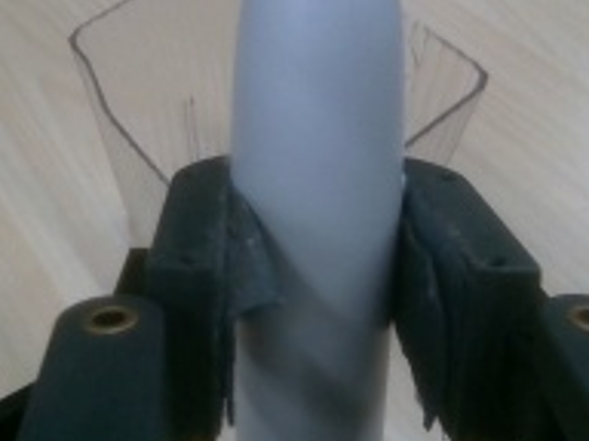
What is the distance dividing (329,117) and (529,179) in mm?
270

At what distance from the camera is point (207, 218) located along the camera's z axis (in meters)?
0.082

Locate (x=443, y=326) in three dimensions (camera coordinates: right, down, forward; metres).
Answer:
(0.017, 0.012, 0.080)

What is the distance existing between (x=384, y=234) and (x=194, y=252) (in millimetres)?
29

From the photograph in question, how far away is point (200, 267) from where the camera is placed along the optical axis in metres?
0.072

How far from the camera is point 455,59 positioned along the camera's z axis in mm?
208

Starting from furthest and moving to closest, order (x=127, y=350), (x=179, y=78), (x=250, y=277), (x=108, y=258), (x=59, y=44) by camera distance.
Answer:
(x=59, y=44)
(x=108, y=258)
(x=179, y=78)
(x=250, y=277)
(x=127, y=350)

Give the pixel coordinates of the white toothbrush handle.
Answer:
[323, 179]

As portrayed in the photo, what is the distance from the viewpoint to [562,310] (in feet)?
0.239

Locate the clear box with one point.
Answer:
[130,50]

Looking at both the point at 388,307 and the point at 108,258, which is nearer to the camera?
the point at 388,307

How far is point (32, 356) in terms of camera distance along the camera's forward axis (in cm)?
26.3

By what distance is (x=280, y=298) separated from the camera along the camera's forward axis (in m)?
0.091

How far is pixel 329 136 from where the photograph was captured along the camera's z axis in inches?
3.31

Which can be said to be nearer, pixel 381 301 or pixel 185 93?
pixel 381 301

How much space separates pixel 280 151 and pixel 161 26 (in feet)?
0.577

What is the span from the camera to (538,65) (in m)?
0.378

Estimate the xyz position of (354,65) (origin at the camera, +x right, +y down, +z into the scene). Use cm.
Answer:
(0.7, -1.9, 8.3)

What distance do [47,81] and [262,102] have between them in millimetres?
302
